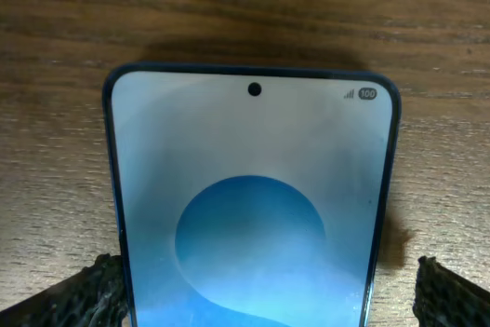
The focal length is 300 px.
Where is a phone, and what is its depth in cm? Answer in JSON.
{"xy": [253, 147], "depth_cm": 7.8}
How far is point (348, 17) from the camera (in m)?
0.082
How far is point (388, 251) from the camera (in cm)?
10.3
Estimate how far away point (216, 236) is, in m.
0.085
